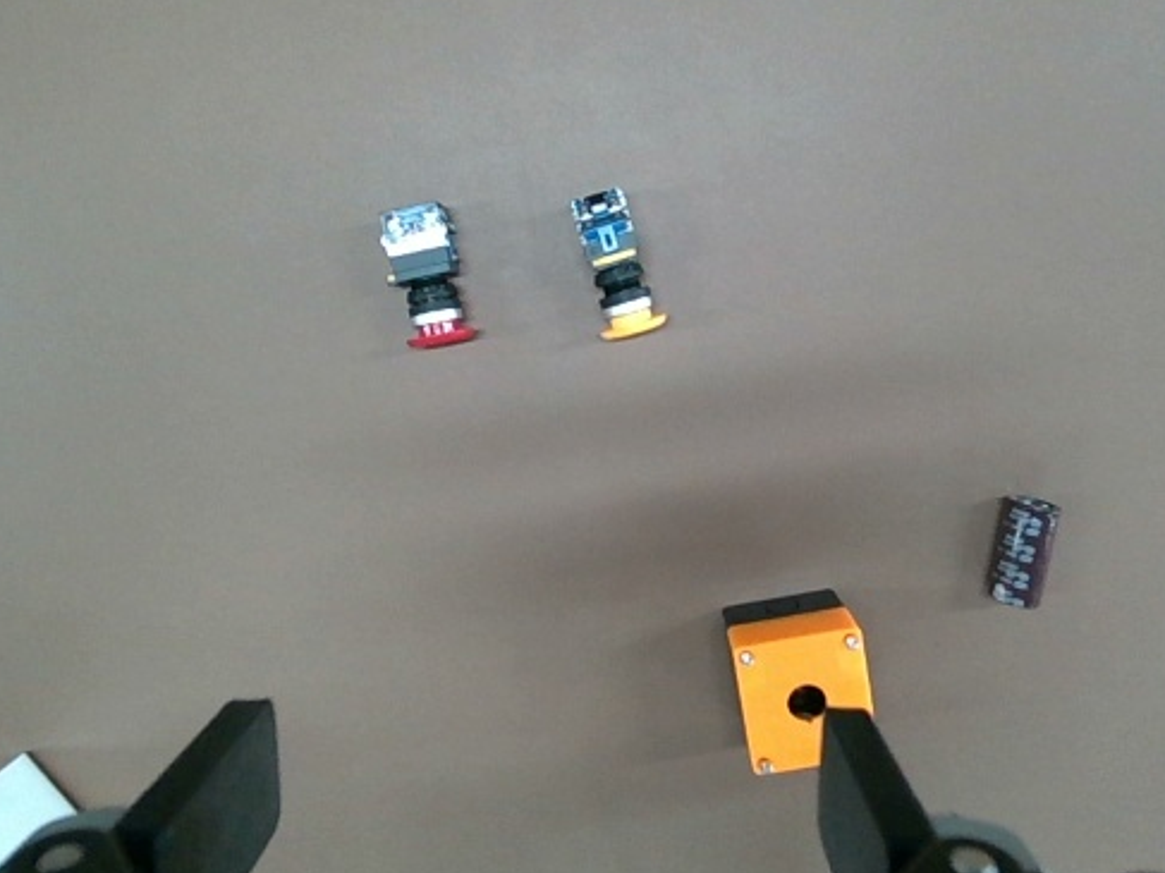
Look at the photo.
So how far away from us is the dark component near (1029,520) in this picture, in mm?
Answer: 540 millimetres
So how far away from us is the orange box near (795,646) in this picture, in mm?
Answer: 515 millimetres
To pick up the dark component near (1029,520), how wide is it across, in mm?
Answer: 32 millimetres
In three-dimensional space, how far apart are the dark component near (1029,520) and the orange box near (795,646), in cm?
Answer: 16 centimetres
